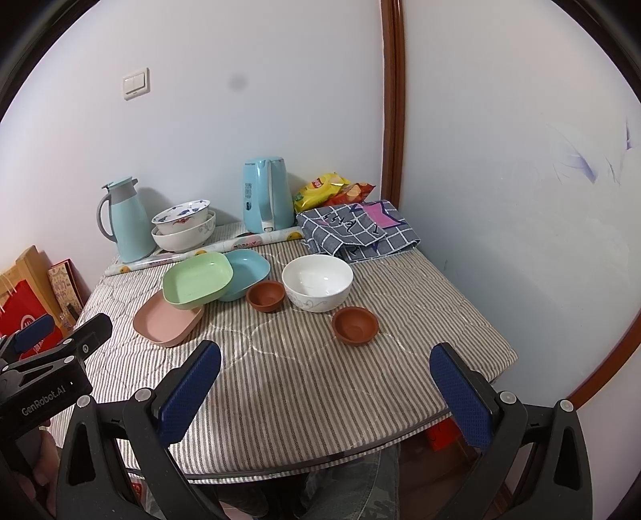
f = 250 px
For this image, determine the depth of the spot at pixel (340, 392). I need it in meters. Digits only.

0.310

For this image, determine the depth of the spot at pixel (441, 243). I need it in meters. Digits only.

0.676

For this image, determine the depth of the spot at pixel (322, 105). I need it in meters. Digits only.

0.640

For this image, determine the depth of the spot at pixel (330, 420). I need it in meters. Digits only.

0.276

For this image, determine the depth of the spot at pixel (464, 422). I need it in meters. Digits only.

0.069

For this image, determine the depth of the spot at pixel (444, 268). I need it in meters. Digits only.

0.684

